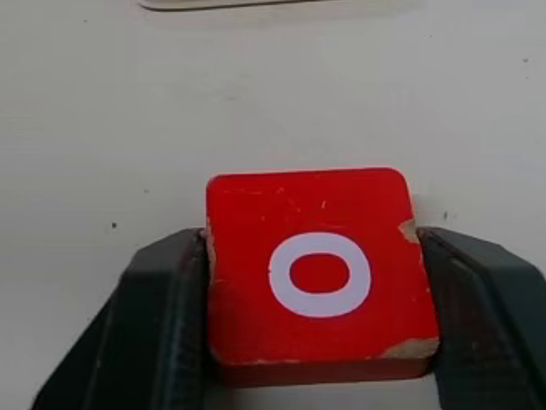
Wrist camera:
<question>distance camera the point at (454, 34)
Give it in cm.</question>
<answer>13 centimetres.</answer>
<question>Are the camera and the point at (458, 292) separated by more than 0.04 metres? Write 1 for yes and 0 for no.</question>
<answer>1</answer>
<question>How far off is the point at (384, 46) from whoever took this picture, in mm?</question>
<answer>128 millimetres.</answer>
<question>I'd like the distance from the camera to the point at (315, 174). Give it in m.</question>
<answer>0.10 metres.</answer>
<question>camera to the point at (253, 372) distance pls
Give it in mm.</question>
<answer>87 millimetres.</answer>
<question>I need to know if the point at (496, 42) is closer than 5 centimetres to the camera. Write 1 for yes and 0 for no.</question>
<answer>0</answer>
